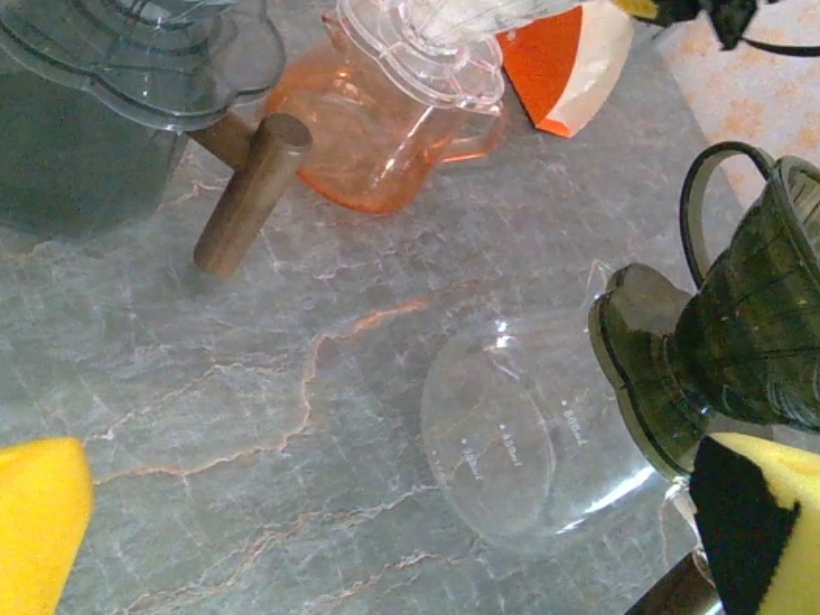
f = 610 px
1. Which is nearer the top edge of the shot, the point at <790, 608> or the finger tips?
The finger tips
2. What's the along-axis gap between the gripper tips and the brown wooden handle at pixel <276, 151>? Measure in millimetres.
131 millimetres
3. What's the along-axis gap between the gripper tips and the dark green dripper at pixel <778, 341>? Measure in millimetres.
78 millimetres
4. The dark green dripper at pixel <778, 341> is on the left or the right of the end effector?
Right
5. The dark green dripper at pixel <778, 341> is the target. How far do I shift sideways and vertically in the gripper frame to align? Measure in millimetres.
Right by 112 millimetres; down by 30 millimetres
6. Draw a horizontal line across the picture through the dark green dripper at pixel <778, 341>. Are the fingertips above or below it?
Below
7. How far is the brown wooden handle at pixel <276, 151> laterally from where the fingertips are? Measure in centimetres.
Left by 3.9 centimetres
